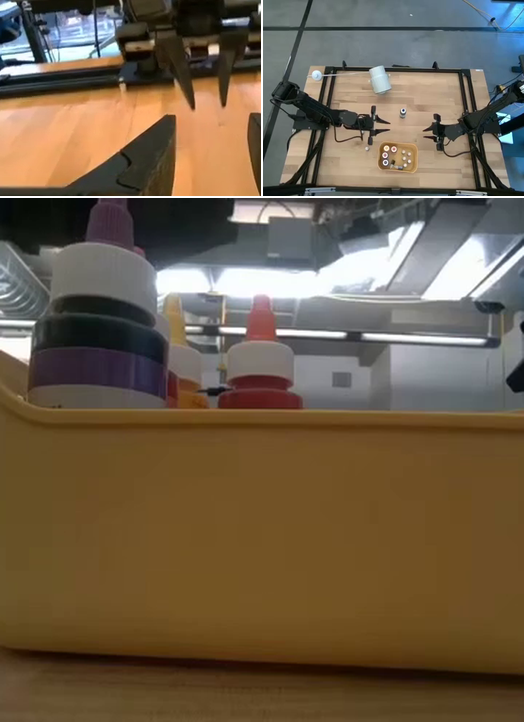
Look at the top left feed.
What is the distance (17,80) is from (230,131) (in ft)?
1.579

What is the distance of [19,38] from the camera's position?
2649 mm

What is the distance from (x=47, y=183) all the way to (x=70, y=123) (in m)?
0.138

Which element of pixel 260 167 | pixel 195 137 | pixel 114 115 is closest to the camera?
pixel 260 167

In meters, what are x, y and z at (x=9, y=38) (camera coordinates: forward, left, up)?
(2.491, 0.909, 0.455)

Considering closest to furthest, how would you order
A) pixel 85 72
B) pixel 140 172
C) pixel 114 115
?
pixel 140 172 < pixel 114 115 < pixel 85 72

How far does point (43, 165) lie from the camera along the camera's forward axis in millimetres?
466

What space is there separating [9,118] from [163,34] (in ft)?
1.274

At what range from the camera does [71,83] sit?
25.46 inches

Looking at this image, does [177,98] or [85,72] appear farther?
[85,72]

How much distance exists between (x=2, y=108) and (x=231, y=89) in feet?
1.439

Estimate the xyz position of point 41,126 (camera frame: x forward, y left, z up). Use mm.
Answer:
(556, 146, -47)

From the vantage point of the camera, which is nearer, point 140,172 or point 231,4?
point 140,172

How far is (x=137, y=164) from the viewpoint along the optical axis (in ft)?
0.236

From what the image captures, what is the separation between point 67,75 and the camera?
2.246 ft

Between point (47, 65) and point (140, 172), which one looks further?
point (47, 65)

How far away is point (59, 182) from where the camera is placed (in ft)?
1.403

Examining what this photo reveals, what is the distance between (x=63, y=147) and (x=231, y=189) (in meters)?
0.261

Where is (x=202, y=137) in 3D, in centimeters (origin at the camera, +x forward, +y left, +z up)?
(44.2, -10.7, -5.9)

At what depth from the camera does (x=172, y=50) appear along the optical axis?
12.83 inches

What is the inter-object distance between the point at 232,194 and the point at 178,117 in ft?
0.583

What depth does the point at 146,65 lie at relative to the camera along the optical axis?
614 millimetres

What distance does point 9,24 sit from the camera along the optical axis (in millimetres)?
2433
